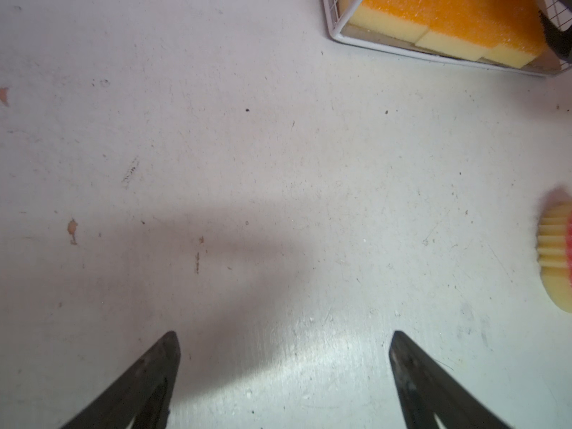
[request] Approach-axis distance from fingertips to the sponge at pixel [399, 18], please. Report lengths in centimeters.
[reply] 13.9 cm
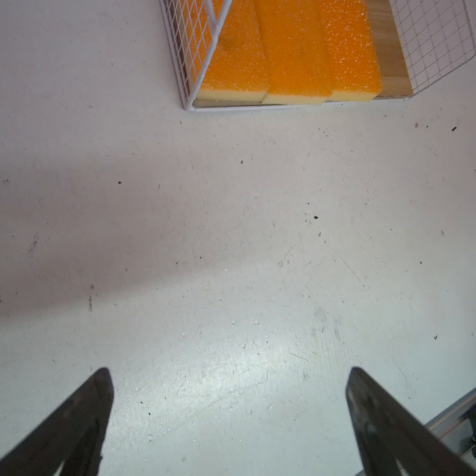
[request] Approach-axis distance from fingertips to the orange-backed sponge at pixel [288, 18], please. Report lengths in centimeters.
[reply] 24.5 cm
